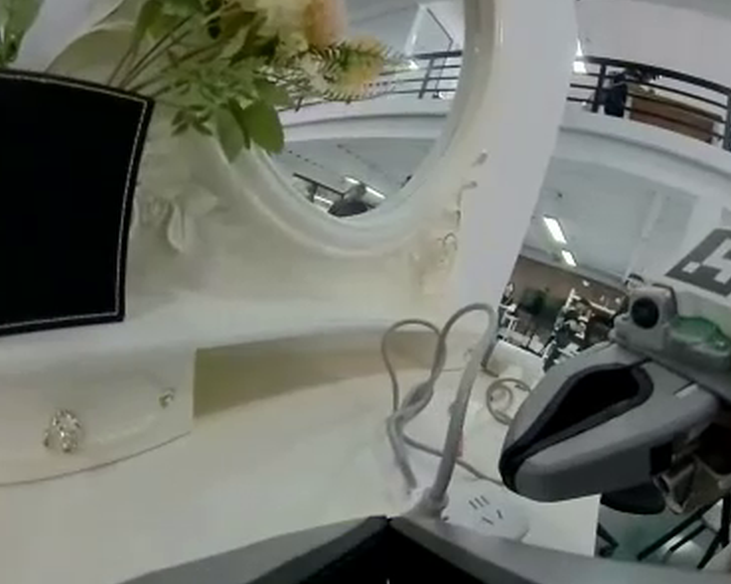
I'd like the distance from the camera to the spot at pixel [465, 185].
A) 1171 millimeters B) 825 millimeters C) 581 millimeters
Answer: C
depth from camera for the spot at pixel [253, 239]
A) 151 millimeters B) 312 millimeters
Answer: B
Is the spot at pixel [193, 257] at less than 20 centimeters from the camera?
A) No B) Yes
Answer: A
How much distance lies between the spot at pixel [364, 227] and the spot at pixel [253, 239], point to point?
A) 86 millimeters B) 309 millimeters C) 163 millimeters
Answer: C
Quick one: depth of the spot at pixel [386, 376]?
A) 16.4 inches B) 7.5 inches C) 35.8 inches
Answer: A
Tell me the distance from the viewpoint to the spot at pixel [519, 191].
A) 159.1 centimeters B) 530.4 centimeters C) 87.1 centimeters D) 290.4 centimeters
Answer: C
